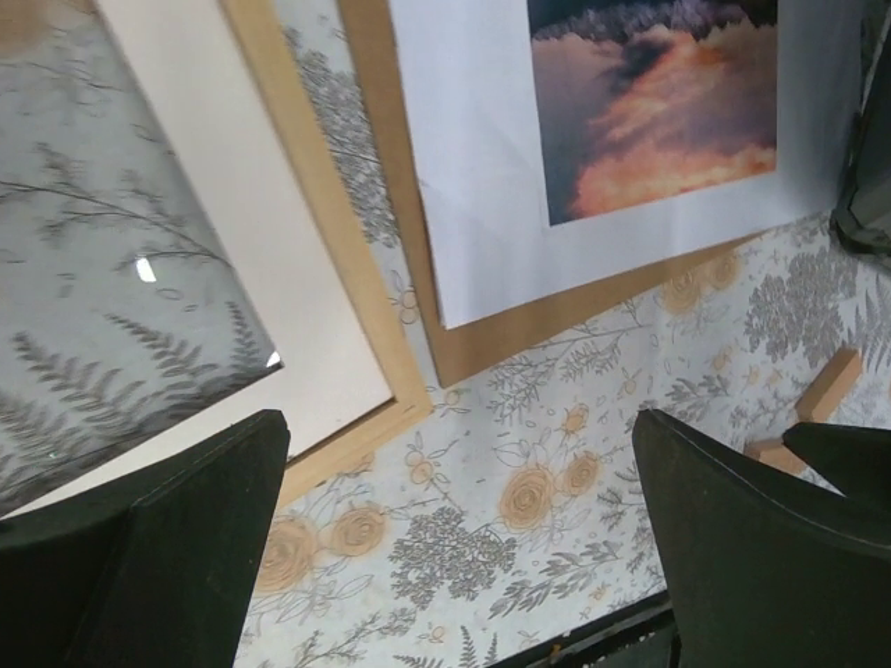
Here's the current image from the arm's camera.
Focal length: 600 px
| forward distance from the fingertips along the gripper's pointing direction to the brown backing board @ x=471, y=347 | 4 in. |
